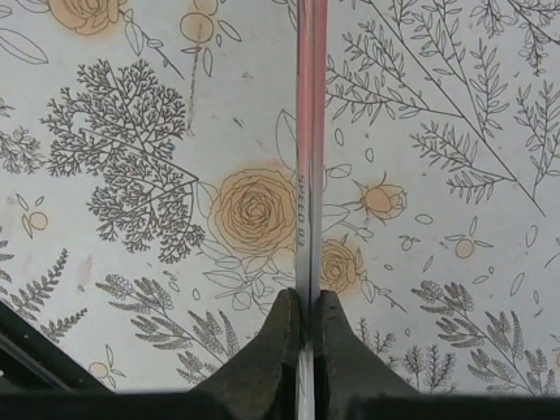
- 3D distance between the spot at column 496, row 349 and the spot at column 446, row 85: 13 cm
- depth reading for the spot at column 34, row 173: 21 cm
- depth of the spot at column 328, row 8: 21 cm
